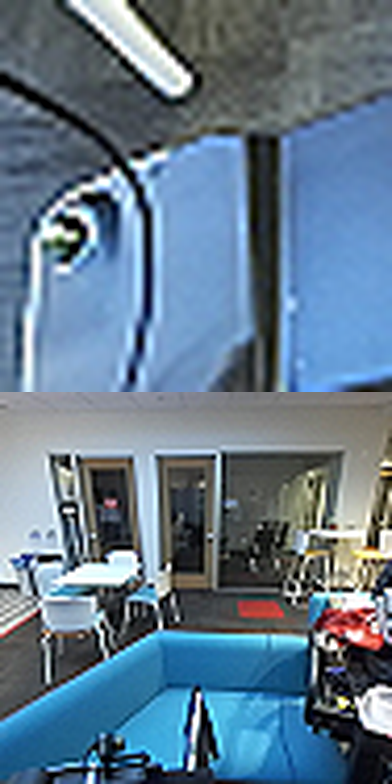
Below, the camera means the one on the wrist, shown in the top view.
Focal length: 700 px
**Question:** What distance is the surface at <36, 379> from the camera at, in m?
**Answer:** about 0.624 m

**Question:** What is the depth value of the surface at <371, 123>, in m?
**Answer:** about 0.575 m

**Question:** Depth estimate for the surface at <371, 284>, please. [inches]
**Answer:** about 19.6 in

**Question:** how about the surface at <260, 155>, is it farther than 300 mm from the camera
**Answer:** yes

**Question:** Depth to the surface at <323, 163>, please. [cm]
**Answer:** about 58.6 cm

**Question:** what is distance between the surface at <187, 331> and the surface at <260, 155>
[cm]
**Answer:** about 15.8 cm

